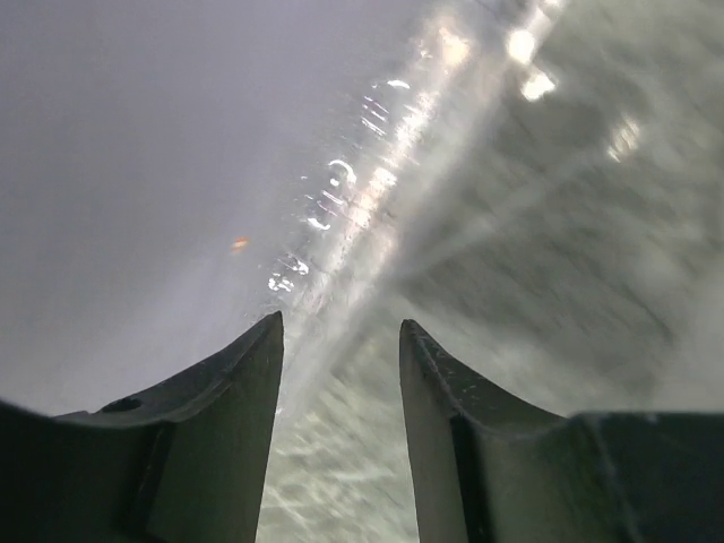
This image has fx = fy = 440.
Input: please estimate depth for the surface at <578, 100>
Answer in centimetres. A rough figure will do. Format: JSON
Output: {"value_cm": 14}
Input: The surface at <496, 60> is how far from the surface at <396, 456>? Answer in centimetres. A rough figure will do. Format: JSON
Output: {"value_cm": 18}
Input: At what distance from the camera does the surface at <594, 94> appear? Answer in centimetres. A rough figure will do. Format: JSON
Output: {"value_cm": 14}
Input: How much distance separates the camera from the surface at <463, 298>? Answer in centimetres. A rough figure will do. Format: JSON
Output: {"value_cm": 18}
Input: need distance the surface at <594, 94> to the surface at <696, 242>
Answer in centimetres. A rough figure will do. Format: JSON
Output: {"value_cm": 6}
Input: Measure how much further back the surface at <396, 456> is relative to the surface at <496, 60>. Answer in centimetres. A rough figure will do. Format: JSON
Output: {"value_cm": 7}
